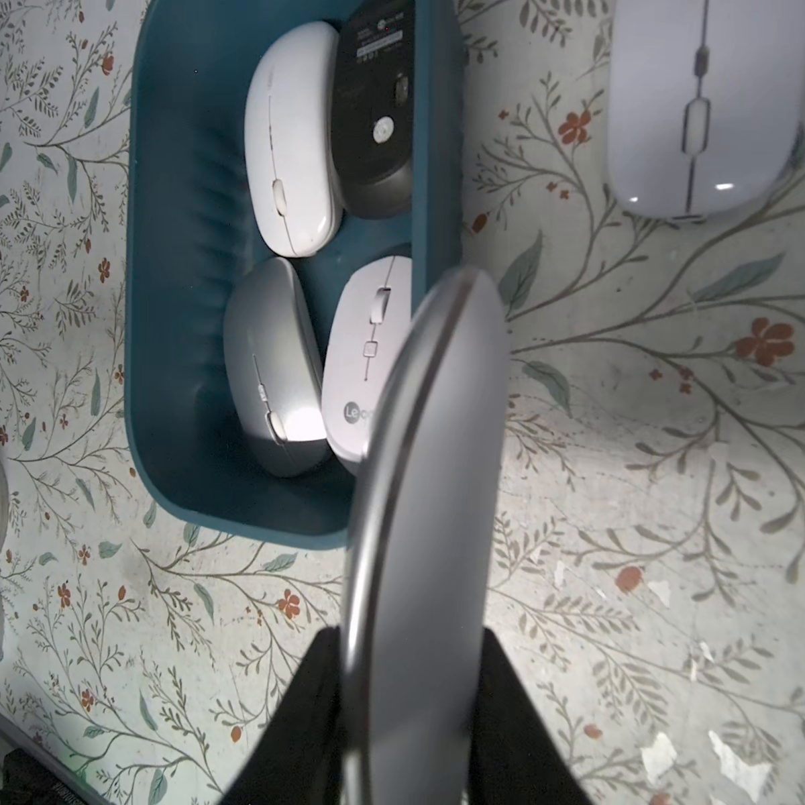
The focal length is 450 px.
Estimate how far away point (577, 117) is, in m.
0.186
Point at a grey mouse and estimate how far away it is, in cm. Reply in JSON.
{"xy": [270, 342], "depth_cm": 22.8}
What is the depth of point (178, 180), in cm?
23.5
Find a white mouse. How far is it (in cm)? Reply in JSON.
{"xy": [288, 98], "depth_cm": 21.3}
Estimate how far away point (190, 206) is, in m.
0.242
